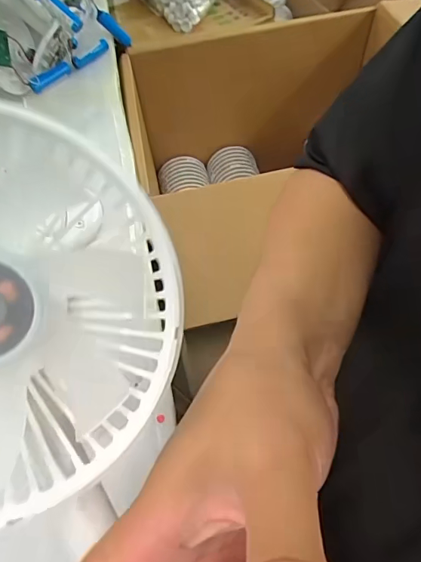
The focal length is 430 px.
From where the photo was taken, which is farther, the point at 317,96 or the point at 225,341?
the point at 317,96

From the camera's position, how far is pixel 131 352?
160 mm

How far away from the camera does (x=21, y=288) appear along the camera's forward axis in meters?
0.140

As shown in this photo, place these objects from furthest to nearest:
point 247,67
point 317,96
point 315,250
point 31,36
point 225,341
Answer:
point 317,96, point 247,67, point 31,36, point 225,341, point 315,250

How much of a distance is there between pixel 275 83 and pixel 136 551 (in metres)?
0.872

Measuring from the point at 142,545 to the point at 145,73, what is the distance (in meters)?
0.799

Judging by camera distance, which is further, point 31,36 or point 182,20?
point 182,20

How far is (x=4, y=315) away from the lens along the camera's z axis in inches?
5.48

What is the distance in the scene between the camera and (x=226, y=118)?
0.902 metres

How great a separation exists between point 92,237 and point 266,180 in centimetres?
41.6

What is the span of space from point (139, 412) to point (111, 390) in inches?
0.56

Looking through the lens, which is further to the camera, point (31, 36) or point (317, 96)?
point (317, 96)

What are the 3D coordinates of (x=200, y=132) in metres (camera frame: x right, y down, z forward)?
(-0.022, -0.314, 0.915)

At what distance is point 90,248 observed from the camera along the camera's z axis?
0.511 feet

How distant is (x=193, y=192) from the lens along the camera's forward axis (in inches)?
20.43

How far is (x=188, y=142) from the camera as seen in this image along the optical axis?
928 millimetres

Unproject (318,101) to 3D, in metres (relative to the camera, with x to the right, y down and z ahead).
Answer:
(0.225, -0.376, 0.905)

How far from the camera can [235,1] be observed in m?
0.967

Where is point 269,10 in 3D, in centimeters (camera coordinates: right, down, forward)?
(12.4, -56.7, 90.6)

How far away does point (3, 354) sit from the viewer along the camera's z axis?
137 millimetres

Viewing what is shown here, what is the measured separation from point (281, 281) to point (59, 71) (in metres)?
0.618

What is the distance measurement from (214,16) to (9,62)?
529 mm

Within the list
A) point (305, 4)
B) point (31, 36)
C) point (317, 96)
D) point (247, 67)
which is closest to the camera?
point (31, 36)
